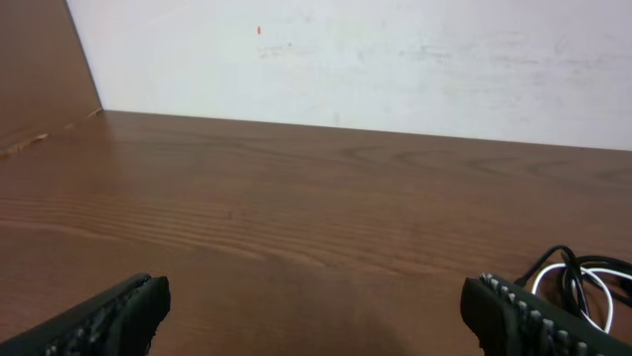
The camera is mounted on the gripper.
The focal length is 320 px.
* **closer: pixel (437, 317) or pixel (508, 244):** Pixel (437, 317).
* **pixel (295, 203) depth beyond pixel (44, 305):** 0.133 m.
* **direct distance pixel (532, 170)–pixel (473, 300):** 0.489 m.
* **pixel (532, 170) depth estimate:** 0.492 m.
